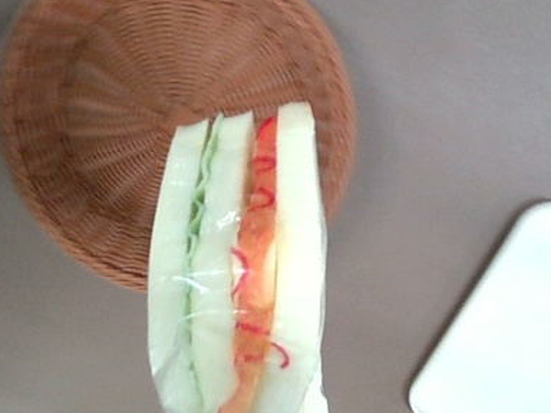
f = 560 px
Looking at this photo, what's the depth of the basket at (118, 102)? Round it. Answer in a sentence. Measured from the camera, the basket at (118, 102) is 20 inches away.
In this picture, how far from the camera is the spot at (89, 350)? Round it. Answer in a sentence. The camera sees the spot at (89, 350) at a depth of 23 inches.
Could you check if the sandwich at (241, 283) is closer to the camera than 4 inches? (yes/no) no
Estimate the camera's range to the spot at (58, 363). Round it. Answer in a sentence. The distance between the camera and the spot at (58, 363) comes out to 23 inches.
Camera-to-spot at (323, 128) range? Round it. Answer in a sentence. In this image, the depth of the spot at (323, 128) is roughly 18 inches.
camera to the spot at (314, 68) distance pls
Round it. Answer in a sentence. The estimated depth of the spot at (314, 68) from the camera is 18 inches.
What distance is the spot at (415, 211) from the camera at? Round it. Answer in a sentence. In this image, the depth of the spot at (415, 211) is roughly 21 inches.
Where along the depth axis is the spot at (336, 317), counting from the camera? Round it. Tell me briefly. The spot at (336, 317) sits 22 inches from the camera.
